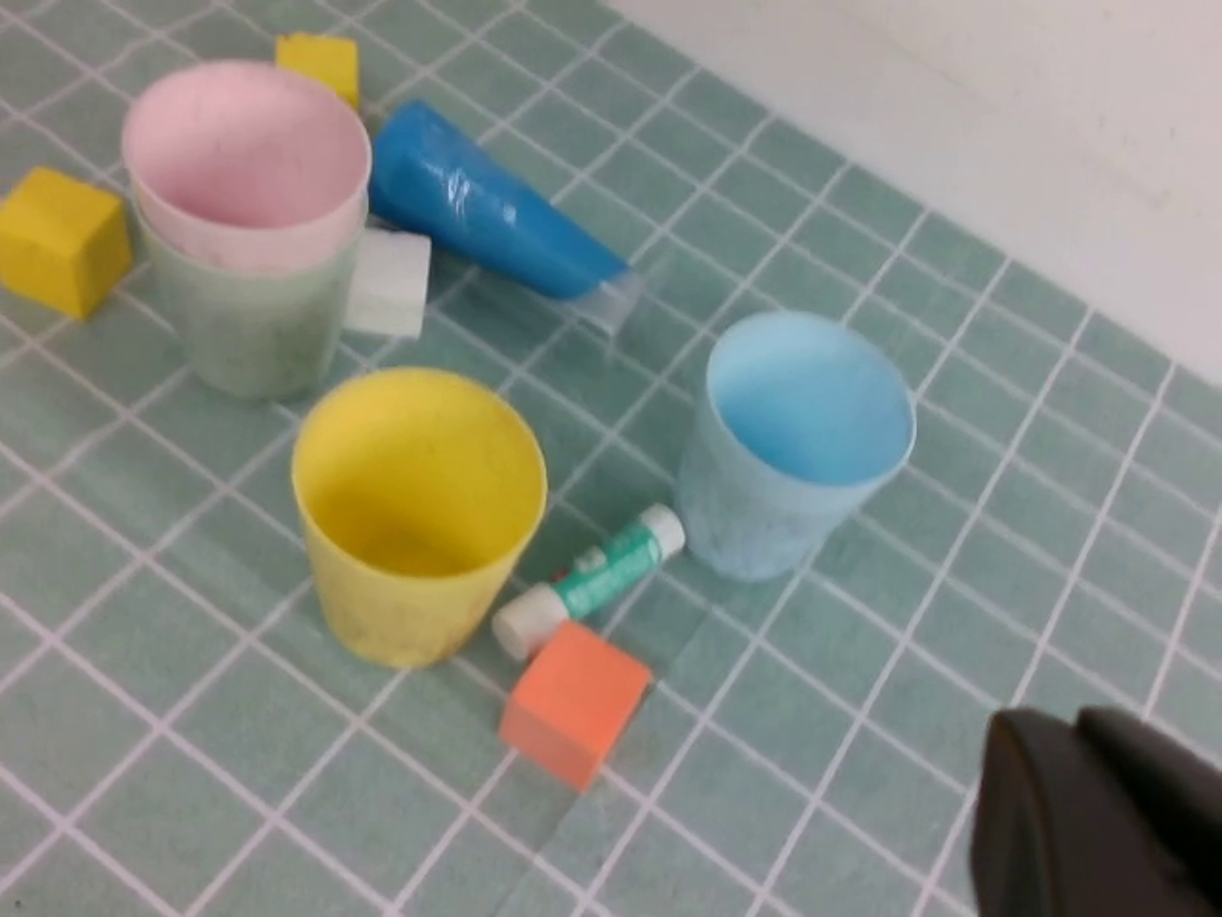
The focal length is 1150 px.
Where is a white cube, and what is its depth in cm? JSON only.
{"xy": [392, 283], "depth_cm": 48.0}
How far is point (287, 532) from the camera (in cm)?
43.6
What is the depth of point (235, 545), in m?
0.428
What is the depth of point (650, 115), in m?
0.621
